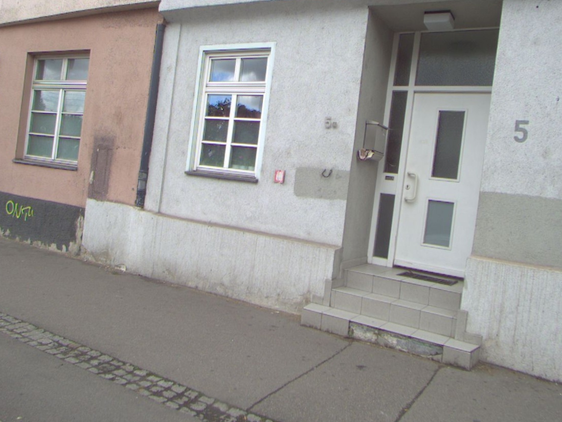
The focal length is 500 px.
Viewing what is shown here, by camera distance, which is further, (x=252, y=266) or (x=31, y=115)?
(x=31, y=115)

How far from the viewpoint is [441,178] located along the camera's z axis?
607cm

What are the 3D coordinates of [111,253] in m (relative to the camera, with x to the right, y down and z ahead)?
(-2.47, 0.60, 7.26)

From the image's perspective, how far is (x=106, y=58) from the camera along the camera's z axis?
7545mm

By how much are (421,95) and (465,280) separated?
2190mm

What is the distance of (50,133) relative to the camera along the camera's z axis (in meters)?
8.32

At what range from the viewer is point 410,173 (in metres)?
6.20

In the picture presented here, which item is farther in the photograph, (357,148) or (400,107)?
(400,107)

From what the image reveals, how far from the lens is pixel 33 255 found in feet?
24.7

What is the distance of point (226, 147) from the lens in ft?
21.6

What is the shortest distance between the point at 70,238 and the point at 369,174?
469 cm

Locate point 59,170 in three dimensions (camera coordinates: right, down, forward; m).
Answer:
(-3.57, -0.63, 7.96)

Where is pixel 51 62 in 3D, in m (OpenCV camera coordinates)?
(-3.92, -2.44, 8.43)

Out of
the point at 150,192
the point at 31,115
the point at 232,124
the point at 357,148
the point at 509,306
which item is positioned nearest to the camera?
the point at 509,306

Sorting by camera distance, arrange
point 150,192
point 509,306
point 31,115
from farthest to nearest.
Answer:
point 31,115, point 150,192, point 509,306

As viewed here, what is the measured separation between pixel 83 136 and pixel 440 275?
18.2 ft

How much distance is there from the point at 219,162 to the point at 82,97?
9.58 ft

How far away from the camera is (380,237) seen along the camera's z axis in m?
6.51

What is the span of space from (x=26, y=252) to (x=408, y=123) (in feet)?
20.1

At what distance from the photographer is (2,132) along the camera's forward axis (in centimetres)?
870

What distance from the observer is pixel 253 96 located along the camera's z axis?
6.45 metres

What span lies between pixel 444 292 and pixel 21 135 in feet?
23.9

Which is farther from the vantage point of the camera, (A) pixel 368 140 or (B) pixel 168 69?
(B) pixel 168 69
